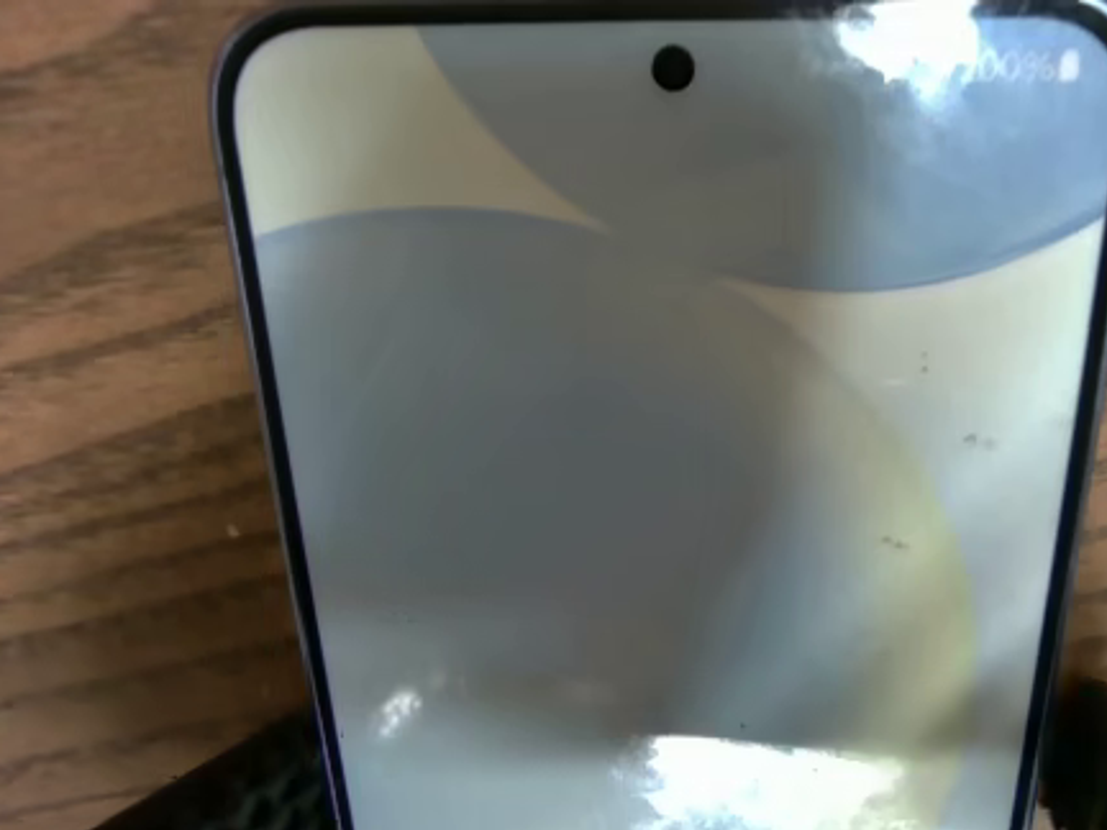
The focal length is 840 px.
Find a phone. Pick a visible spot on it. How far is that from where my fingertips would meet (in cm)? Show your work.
Where the fingertips would meet: pixel (662, 757), depth ≈ 9.5 cm
Phone: pixel (682, 252), depth ≈ 6.9 cm
Forward = object depth − fingertip depth = 6.9 − 9.5 = -2.6 cm
Right of the fingertips ≈ 0.2 cm
Down from the fingertips ≈ -5.1 cm
Total distance = √(forward² + right² + down²) = √((-2.6)² + 0.2² + (-5.1)²) = 5.7 cm
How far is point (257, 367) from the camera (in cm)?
7.4
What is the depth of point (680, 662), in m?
0.083
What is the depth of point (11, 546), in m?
0.088
